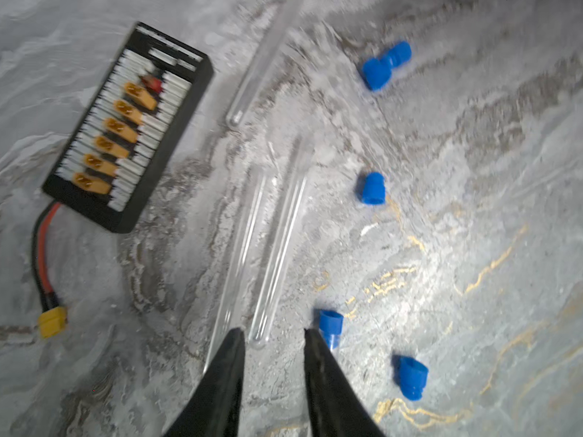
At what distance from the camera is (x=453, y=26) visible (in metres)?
0.203

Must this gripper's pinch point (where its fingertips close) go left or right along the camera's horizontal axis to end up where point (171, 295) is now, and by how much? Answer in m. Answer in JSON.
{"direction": "left", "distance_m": 0.085}

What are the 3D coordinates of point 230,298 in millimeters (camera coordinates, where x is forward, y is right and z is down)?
(182, -46, 55)

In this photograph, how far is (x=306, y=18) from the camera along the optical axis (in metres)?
0.201

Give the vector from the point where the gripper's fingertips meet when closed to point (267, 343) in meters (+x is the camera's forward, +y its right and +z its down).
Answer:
(0.083, -0.012, 0.039)

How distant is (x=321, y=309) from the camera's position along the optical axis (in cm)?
18.3

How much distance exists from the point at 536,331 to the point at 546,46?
206 mm

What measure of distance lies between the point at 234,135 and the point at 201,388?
16.5cm

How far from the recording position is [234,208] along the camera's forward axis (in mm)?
187

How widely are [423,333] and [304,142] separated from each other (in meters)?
0.157

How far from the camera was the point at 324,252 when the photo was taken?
0.612 feet

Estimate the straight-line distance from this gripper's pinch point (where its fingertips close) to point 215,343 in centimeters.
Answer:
10.4

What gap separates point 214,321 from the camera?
7.11 inches

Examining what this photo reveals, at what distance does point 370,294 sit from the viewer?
18.5cm

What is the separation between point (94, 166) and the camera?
0.543ft

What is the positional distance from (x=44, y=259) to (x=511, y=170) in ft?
1.197

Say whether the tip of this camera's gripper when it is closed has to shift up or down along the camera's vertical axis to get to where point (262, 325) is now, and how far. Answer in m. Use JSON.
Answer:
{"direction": "down", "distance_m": 0.027}

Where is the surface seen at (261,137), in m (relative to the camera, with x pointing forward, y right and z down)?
(0.192, -0.024, -0.061)

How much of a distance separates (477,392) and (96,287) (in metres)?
0.283

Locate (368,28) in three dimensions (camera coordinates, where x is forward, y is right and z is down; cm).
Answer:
(20.1, 6.3, -14.9)

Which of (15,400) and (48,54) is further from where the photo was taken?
(48,54)

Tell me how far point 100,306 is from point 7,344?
7.5 centimetres

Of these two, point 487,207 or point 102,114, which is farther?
point 487,207

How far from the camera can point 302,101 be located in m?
0.195

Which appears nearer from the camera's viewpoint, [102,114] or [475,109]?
[102,114]
